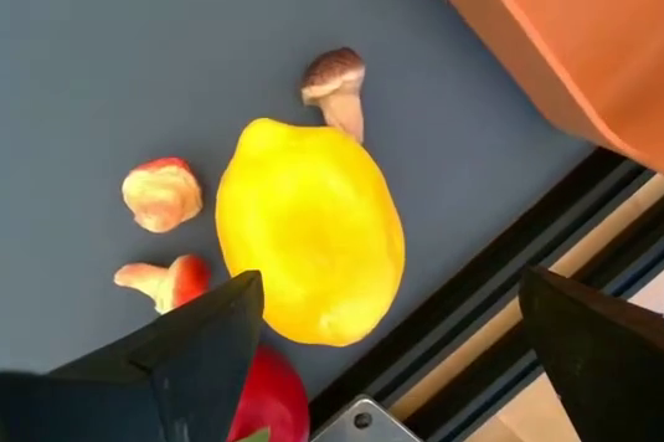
If you index the photo as a matrix with rows counted from the top, does the yellow lemon sit in a later row than the red strawberry at x=266, y=397?

No

Rotate this image 180 degrees: would the red strawberry at x=266, y=397 then appear lower than the yellow lemon?

No

